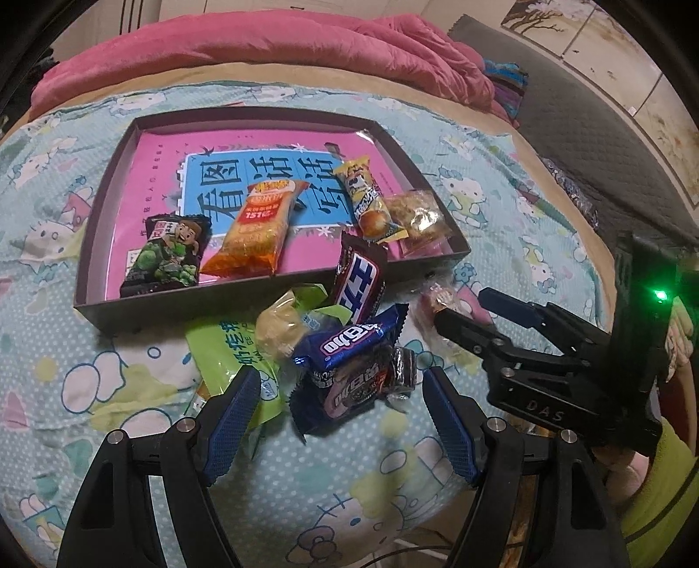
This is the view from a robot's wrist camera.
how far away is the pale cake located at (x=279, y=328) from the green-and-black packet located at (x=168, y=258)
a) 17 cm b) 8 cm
b
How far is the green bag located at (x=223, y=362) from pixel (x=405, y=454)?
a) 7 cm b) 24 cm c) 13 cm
c
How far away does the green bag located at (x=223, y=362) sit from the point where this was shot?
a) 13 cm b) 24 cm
a
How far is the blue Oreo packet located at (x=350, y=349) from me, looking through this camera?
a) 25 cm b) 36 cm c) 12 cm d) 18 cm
c
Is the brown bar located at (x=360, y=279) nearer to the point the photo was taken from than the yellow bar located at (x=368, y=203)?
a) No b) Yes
b
